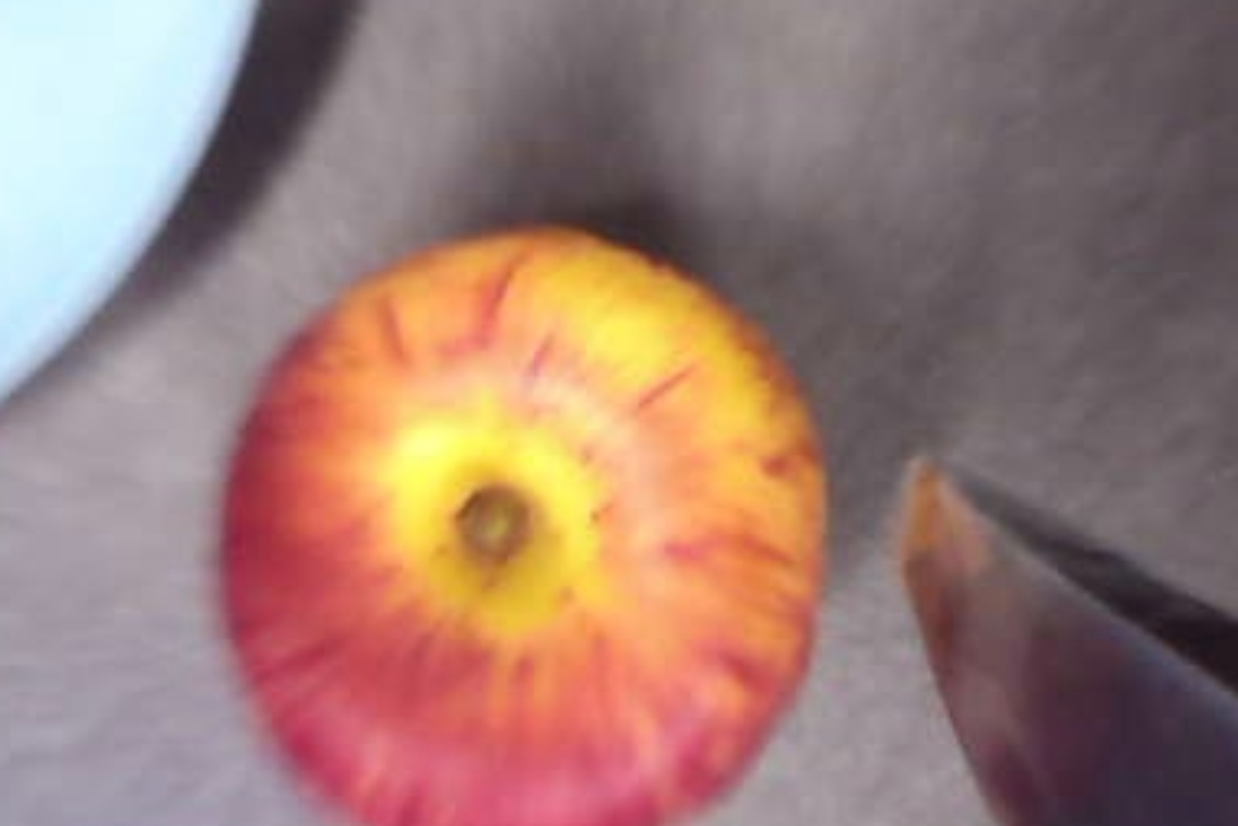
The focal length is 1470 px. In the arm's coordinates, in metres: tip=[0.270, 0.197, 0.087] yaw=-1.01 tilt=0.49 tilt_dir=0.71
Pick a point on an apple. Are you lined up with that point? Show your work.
Apple: pixel (522, 532)
Spot straight below the gripper: (414, 486)
Gap right in the picture ≈ 0.011 m
Gap up in the picture ≈ -0.005 m
Picture right, in the arm's axes = (cos(yaw), sin(yaw)) = (cos(-1.01), sin(-1.01)) = (0.532, -0.847)
Picture up, in the arm's axes = (-sin(yaw), cos(yaw)) = (0.847, 0.532)
Move = gap right × picture right + gap up × picture up = 0.011 × (0.532, -0.847) + (-0.005) × (0.847, 0.532) = (0.002, -0.012) m
Goal = tip + move = (0.270, 0.197) + (0.002, -0.012) = (0.272, 0.185) m
Distance to move = √(0.002² + (-0.012)²) = 0.012 m
Lined up (within 0.02 m)? 0.012 < 0.02, so yes
